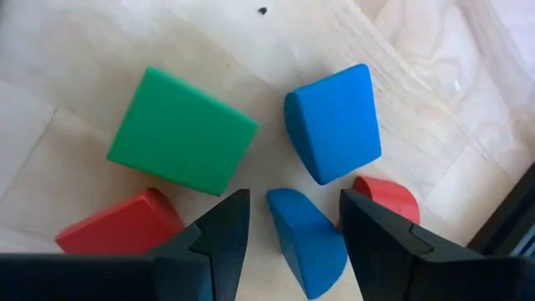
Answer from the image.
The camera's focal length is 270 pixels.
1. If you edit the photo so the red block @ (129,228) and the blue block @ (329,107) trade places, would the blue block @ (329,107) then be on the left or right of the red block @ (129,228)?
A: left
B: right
A
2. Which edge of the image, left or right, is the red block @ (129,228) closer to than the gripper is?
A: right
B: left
B
